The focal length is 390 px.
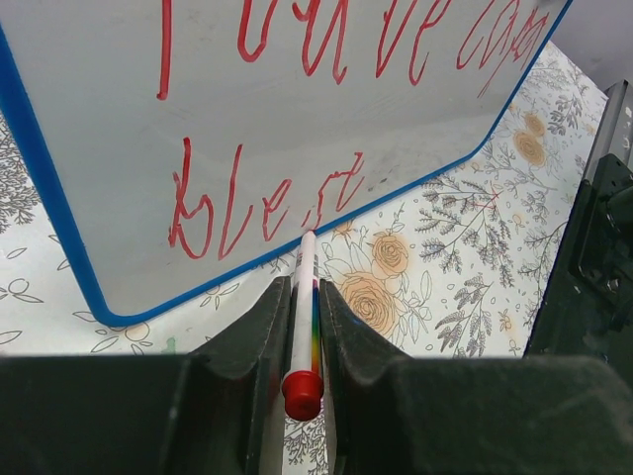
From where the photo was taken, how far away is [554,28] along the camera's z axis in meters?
0.245

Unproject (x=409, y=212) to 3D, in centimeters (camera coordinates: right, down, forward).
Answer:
(7.0, -2.0, 26.7)

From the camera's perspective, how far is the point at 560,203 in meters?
0.350

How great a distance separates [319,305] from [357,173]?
107 mm

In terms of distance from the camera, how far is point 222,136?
126 millimetres

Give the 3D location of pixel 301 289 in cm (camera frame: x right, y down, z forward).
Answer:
(-0.3, 1.7, 13.7)

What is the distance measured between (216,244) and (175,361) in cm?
13.5

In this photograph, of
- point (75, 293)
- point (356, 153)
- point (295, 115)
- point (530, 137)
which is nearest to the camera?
point (295, 115)

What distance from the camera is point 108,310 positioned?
14.8 cm

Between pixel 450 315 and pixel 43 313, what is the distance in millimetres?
218

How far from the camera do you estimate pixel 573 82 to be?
471 mm

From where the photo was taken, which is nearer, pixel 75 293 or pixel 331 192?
pixel 75 293

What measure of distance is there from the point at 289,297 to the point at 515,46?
210 mm

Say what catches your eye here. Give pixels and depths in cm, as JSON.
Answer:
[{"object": "whiteboard", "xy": [119, 119], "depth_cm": 10.0}, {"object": "red-capped pen", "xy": [302, 335], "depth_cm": 10.7}]

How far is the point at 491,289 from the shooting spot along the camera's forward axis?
0.269 m

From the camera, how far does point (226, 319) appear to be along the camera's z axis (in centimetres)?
18.8

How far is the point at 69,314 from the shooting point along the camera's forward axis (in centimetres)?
16.2
